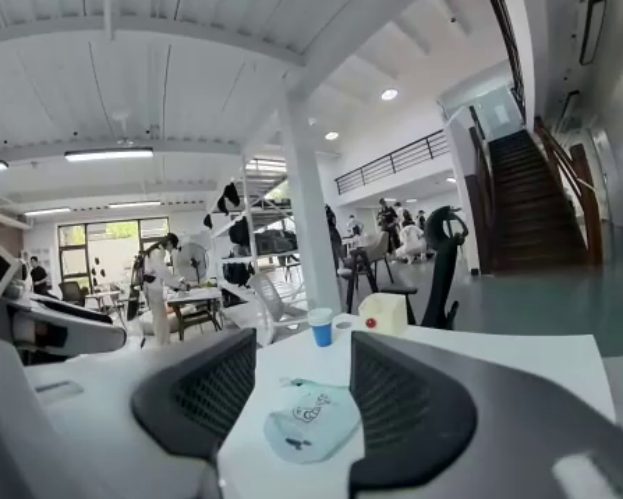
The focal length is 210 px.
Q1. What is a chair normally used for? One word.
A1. Sitting

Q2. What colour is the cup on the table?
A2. Blue

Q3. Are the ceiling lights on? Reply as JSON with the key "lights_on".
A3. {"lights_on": true}

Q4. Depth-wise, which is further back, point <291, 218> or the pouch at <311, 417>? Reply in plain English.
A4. Point <291, 218> lies farther out.

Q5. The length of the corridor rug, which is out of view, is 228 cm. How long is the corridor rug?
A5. 228 cm

